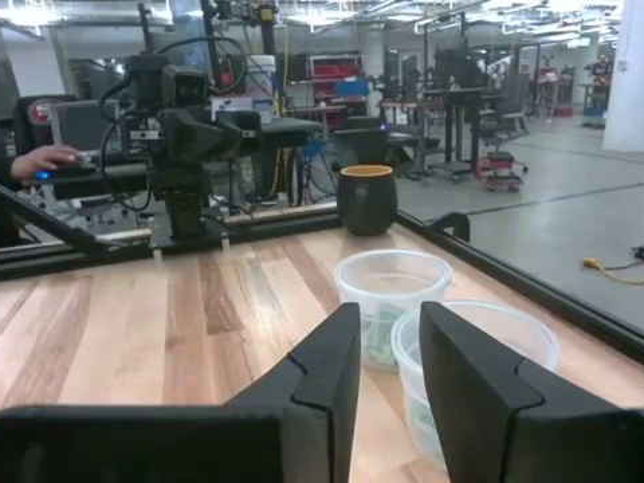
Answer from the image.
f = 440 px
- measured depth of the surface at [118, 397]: 0.40m.
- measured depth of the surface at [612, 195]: 3.71m.
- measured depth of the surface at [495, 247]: 2.88m.
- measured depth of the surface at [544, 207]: 3.58m.
